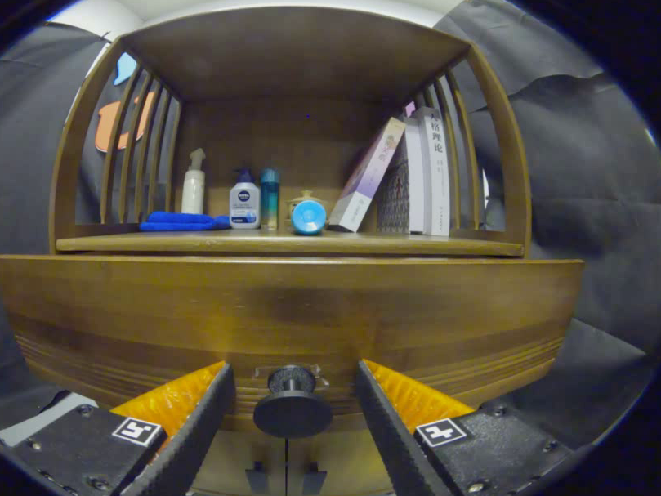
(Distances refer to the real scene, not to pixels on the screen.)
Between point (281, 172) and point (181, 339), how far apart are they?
47.6 centimetres

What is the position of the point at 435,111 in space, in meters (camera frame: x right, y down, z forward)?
(0.200, -0.287, 0.390)

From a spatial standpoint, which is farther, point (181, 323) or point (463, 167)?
point (463, 167)

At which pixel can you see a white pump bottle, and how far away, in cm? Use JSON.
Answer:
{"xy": [193, 183], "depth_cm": 45.9}

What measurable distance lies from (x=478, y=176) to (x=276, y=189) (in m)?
0.377

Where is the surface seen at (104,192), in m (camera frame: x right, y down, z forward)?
(-0.309, -0.098, 0.255)

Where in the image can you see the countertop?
(111,243)

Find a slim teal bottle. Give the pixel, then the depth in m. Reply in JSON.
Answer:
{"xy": [270, 197], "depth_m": 0.511}

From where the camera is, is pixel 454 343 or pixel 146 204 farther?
pixel 146 204

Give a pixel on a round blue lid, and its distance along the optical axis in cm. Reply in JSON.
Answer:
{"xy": [307, 216], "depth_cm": 23.0}

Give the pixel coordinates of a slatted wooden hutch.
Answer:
[291,54]

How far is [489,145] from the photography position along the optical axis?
785mm

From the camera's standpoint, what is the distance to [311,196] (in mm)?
547

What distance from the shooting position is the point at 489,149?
0.790 meters

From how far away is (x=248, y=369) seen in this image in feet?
0.451

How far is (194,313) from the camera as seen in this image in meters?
0.129

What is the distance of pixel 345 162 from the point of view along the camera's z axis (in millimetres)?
555

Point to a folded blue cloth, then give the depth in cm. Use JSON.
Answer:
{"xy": [180, 221], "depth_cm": 37.7}

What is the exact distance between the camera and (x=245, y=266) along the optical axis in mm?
132

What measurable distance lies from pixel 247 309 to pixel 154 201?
1.392 feet

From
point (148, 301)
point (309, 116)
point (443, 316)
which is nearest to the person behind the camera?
point (148, 301)

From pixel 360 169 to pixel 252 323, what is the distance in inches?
15.03

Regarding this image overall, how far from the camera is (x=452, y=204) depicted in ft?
1.310
